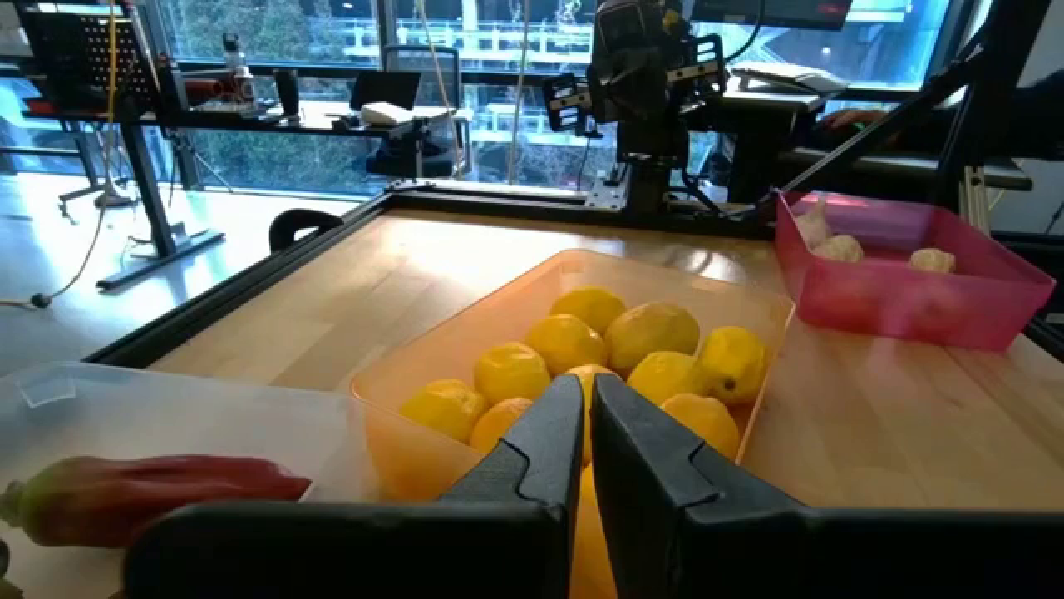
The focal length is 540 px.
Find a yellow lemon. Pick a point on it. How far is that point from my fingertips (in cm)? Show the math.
Where the fingertips would meet: pixel (586, 399), depth ≈ 11.0 cm
Yellow lemon: pixel (700, 413), depth ≈ 27.5 cm
Ahead = object depth - fingertip depth = 27.5 - 11.0 = 16.5 cm
Right of the fingertips ≈ 7.4 cm
Down from the fingertips ≈ 3.6 cm
Total distance = √(ahead² + right² + down²) = √(16.5² + 7.4² + 3.6²) = 18.4 cm
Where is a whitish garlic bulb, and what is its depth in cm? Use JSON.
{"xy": [933, 257], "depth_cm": 55.3}
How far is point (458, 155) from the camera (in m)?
2.769
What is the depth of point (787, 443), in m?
0.339
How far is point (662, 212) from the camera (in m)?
0.725
